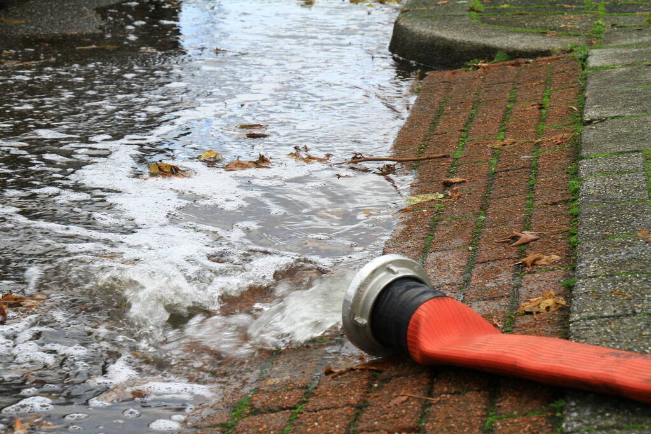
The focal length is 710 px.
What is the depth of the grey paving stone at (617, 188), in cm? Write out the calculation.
Edges: (579, 193), (646, 184)
True size ≈ 31.3 cm
Size in the image = √((646 - 579)² + (193 - 184)²) = 68 px
Depth = focal length · true size / size in the image = 710 · 31.3 / 68 = 326.8 cm
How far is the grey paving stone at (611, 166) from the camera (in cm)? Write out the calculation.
Edges: (578, 168), (643, 161)
True size ≈ 32.7 cm
Size in the image = √((643 - 578)² + (168 - 161)²) = 65 px
Depth = focal length · true size / size in the image = 710 · 32.7 / 65 = 357.2 cm
